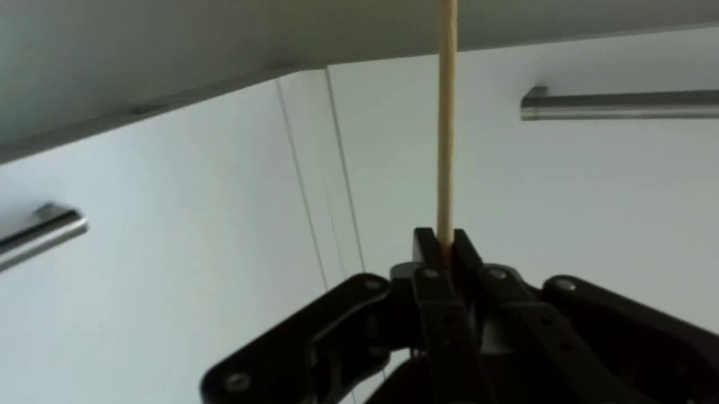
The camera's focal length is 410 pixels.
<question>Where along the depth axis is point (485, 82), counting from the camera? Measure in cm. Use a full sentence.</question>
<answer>From the lens, point (485, 82) is about 31.6 centimeters away.</answer>
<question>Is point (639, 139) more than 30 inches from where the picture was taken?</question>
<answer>No</answer>
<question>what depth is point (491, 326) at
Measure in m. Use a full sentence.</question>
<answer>Seen from the camera, point (491, 326) lies at a depth of 0.116 meters.</answer>
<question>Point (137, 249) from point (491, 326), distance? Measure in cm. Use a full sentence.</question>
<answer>A string stretched from point (137, 249) to point (491, 326) would measure 27.2 centimeters.</answer>
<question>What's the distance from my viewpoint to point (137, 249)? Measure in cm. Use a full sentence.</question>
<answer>The depth of point (137, 249) is 30.1 centimeters.</answer>
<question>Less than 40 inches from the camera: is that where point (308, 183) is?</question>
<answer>Yes</answer>
